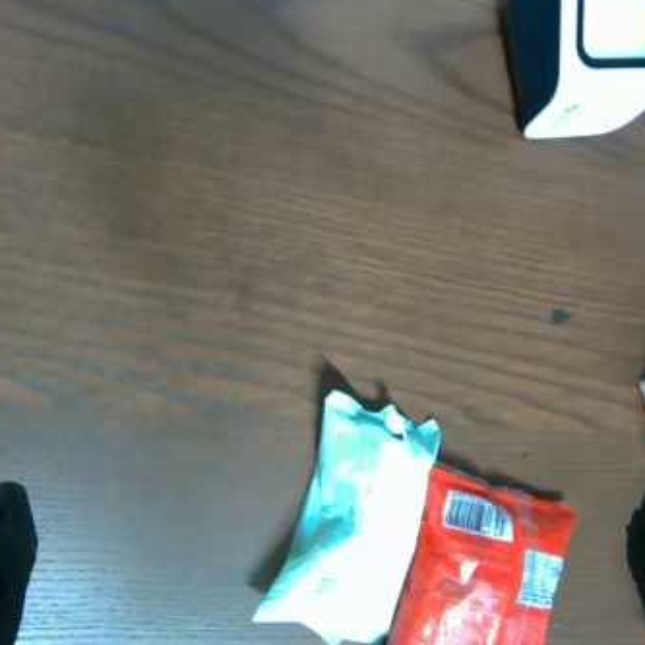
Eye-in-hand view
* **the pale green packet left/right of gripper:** Right.
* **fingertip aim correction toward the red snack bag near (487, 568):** Right 9.1 centimetres, down 22.2 centimetres.
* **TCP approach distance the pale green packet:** 18.1 centimetres.
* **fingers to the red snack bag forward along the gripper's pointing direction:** 18.1 centimetres.
